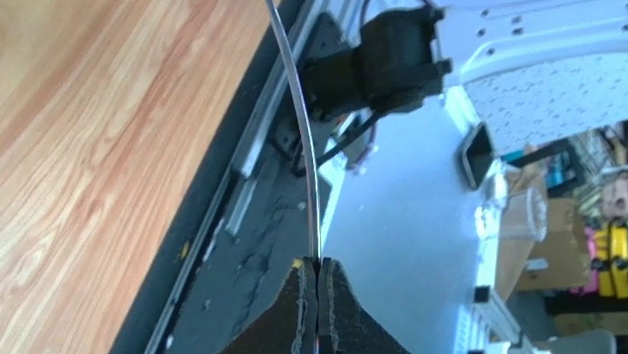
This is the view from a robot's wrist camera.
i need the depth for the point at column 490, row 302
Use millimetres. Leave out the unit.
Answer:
880
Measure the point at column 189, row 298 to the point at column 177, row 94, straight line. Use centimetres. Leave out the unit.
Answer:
15.9
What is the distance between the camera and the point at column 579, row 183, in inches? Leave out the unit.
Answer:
61.9
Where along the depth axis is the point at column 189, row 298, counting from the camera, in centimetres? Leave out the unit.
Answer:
42.1
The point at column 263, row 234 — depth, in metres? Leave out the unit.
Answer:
0.497
